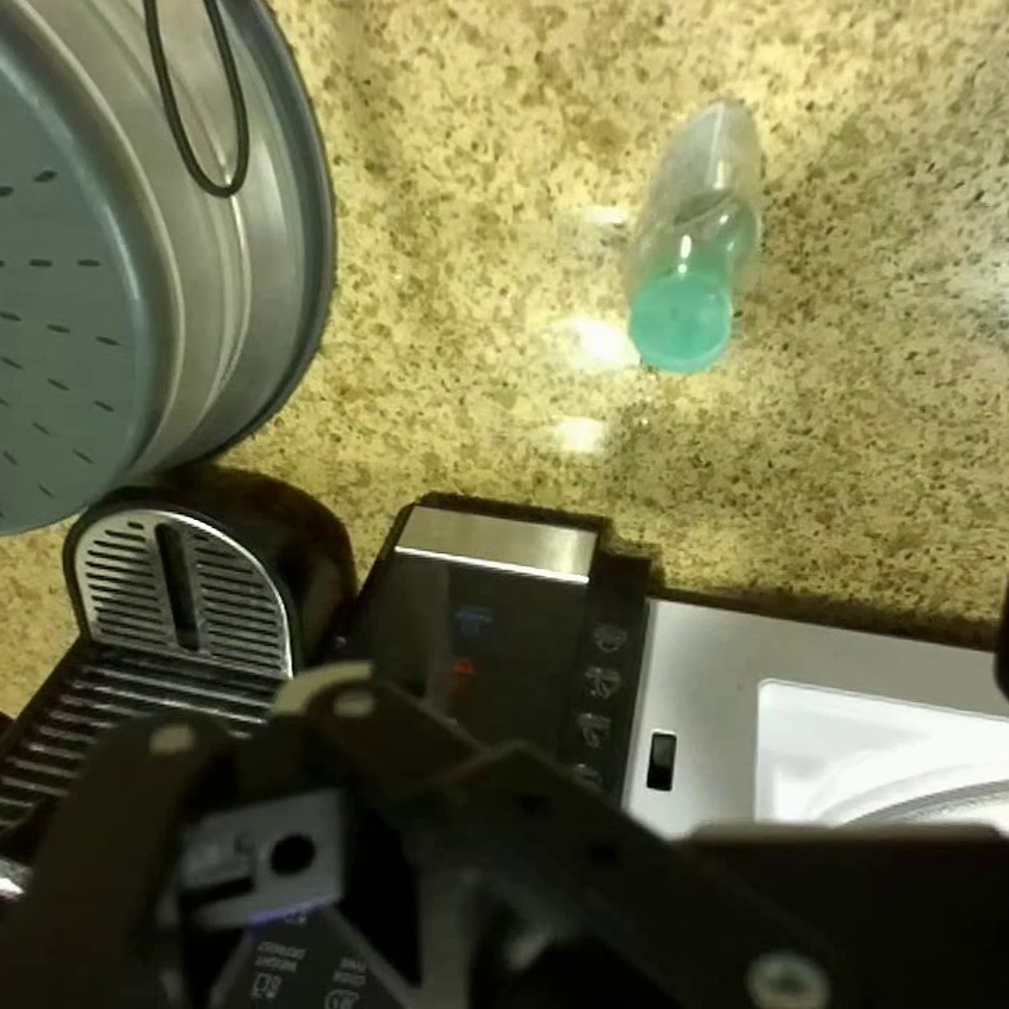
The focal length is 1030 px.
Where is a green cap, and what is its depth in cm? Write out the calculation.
Position in the image: (681, 313)
Edges: (629, 320), (732, 320)
Size in the image = 732 - 629 = 103 px
Actual size ≈ 2.2 cm
Depth = focal length * actual size / size in the image = 1030 * 2.2 / 103 = 22.0 cm
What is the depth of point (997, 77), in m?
0.287
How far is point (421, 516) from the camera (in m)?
0.385
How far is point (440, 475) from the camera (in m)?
0.409
